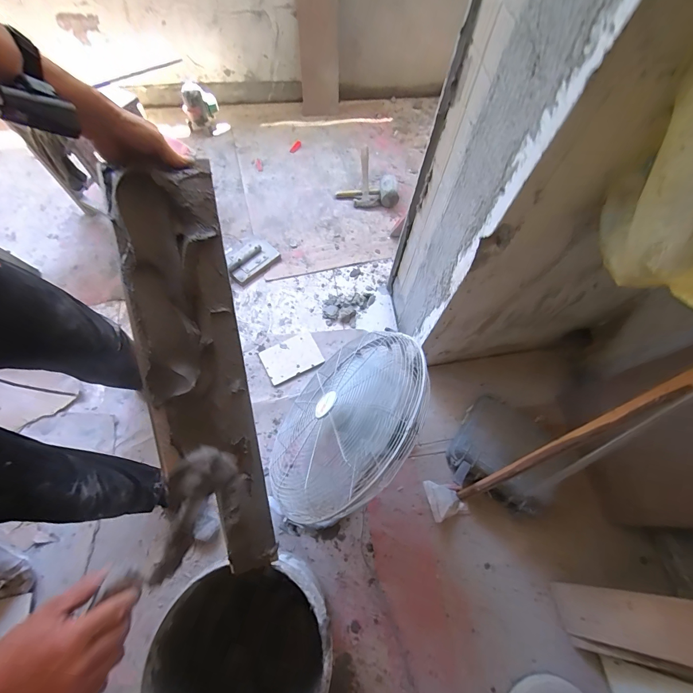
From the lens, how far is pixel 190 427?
543 millimetres

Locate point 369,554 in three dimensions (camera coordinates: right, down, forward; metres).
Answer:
(0.062, 0.566, 0.913)

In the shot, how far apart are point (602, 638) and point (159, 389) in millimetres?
1097

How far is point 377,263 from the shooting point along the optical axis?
130.9 cm

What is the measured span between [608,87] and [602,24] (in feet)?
0.204

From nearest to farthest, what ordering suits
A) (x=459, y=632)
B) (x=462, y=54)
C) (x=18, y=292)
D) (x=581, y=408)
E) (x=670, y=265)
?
(x=670, y=265)
(x=18, y=292)
(x=462, y=54)
(x=459, y=632)
(x=581, y=408)

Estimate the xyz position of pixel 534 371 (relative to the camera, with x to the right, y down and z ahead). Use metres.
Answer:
(0.640, 0.085, 1.142)

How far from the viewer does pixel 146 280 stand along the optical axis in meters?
0.512

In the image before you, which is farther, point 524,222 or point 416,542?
point 416,542

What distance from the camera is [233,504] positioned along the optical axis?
0.555m

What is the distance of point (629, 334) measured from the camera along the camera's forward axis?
99.0cm

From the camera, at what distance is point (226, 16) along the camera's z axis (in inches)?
49.81

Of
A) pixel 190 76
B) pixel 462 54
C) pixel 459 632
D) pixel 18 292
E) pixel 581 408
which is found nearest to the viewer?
pixel 18 292

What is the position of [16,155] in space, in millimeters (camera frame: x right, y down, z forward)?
(-1271, -737, 1292)

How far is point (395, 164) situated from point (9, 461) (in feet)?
5.078

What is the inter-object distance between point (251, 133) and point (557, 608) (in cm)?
196.6

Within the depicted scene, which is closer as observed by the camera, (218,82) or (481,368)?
(481,368)

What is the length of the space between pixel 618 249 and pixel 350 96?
5.431 ft

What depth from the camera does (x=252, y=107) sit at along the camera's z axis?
150.2 centimetres

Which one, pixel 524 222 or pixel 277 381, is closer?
pixel 524 222

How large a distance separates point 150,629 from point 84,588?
0.684 metres

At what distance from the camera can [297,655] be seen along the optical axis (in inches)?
26.82

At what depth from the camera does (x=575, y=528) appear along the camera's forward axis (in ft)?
2.901
